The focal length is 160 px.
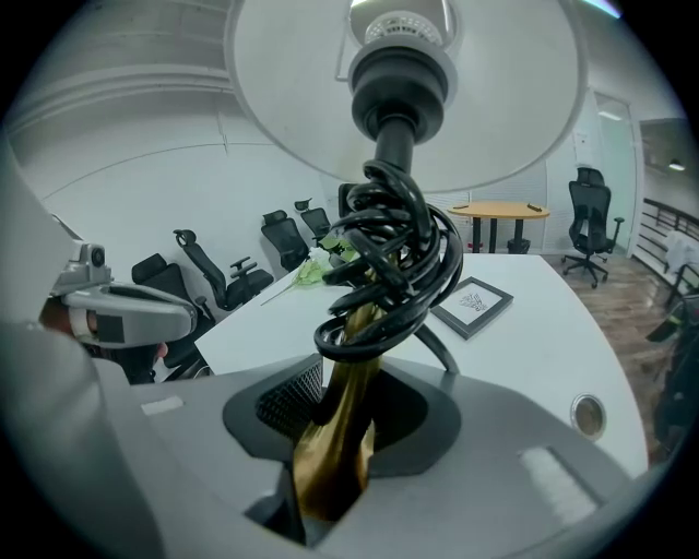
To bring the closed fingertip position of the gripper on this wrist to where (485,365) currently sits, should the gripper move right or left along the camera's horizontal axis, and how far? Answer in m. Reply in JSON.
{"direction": "right", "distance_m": 0.194}

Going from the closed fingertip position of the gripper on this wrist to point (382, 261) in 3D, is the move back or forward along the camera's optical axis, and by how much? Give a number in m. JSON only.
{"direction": "back", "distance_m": 0.032}

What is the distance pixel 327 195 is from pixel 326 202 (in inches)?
5.08

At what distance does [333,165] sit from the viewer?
0.13 meters

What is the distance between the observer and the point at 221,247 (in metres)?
1.55

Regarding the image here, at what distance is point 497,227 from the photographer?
145.4 centimetres

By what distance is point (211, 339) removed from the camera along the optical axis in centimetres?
35.5

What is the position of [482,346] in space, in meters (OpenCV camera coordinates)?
(0.200, 0.107, 0.196)

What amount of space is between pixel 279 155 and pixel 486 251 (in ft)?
10.08

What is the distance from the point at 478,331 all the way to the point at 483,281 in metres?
0.16

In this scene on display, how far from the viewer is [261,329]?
0.36 meters

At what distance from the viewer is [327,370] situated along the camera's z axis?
23.3 cm

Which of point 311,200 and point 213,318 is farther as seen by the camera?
point 311,200

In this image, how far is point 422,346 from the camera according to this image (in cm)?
23.1

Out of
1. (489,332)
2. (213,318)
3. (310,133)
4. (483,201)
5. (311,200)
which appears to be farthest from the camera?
(311,200)

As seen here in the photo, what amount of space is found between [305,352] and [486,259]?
1.741ft

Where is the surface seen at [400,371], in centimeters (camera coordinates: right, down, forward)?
(2.7, 5.0, 7.7)

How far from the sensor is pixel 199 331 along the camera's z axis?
1.03 m

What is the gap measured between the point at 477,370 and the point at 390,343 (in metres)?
0.21

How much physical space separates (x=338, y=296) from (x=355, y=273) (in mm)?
339

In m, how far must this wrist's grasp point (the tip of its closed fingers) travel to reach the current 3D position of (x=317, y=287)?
0.39

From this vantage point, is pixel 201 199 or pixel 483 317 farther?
pixel 201 199

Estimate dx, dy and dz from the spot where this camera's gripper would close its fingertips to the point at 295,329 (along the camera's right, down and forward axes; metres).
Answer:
(-0.109, 0.064, 0.234)

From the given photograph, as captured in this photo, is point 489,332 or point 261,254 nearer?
point 489,332

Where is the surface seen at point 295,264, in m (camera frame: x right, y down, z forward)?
(-0.633, -0.127, 1.905)

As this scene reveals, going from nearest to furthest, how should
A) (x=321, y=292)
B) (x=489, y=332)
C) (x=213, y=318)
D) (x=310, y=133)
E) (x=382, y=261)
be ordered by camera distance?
(x=382, y=261) → (x=310, y=133) → (x=489, y=332) → (x=321, y=292) → (x=213, y=318)

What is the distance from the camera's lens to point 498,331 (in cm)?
20.6
